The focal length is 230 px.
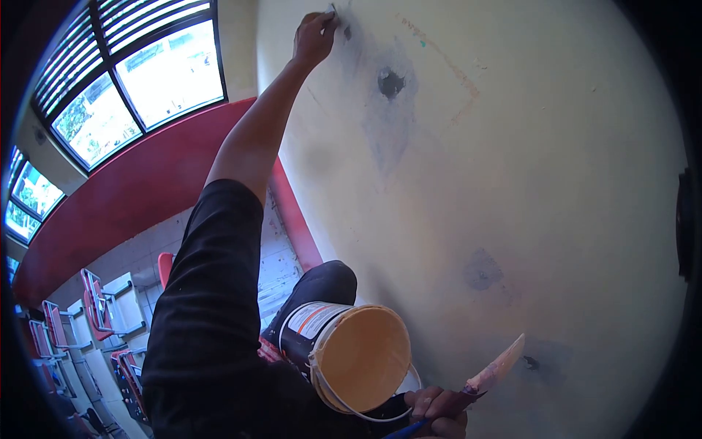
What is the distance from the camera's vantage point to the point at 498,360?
0.17m

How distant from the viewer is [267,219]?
100.00 inches

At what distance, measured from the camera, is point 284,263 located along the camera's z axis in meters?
2.33

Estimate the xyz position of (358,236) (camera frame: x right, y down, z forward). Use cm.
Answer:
(2.1, 3.0, 60.8)

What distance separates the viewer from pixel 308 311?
1.246 ft

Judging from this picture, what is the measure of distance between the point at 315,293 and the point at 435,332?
27.5 cm

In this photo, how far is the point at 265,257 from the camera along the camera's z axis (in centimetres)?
235.6

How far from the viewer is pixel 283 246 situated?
2.37m

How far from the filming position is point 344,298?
52.3 centimetres

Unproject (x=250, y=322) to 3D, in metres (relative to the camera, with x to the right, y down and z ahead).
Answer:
(-0.093, 0.090, 0.179)

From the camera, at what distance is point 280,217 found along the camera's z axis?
250.6 cm

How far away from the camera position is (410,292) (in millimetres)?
455

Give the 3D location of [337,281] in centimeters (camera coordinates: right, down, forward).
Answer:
(-3.1, 13.2, 51.5)
